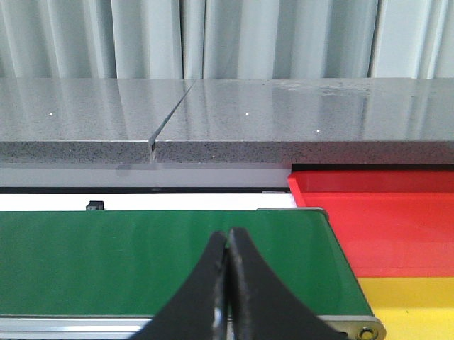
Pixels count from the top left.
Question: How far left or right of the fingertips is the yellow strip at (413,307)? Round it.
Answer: Close to 18 centimetres to the right.

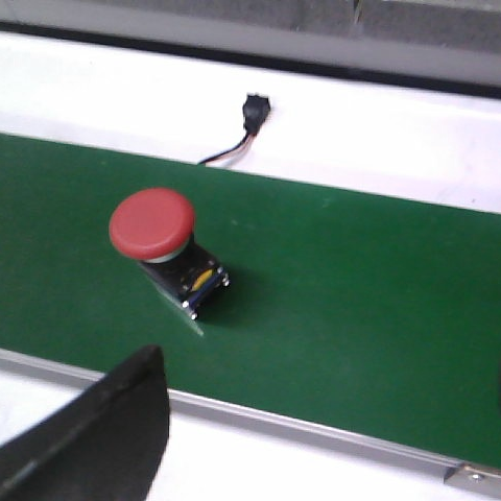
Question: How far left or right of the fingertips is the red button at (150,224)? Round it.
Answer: Close to 8 centimetres to the left.

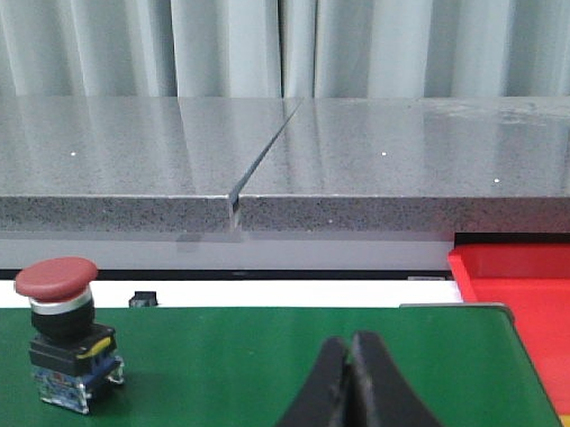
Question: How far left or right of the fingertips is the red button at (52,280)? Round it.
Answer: Close to 15 centimetres to the left.

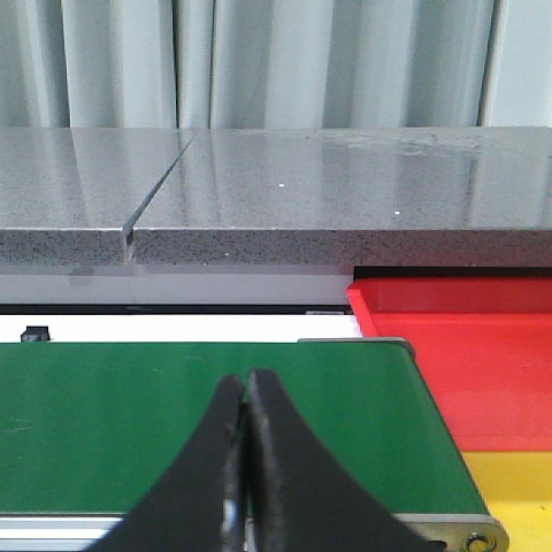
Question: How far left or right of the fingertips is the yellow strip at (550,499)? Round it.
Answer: Close to 18 centimetres to the right.

